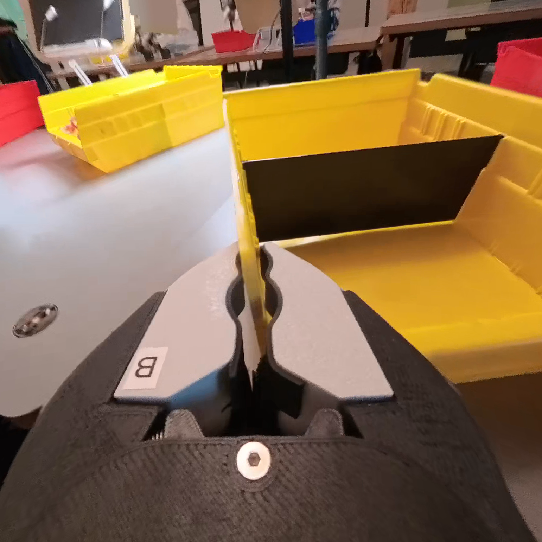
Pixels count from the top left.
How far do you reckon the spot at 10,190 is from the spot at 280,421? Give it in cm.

58.2 centimeters

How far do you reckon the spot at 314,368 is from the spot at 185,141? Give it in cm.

57.4 centimeters

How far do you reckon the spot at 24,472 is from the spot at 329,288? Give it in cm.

8.6 centimeters

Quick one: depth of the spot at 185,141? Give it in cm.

54.0 centimeters

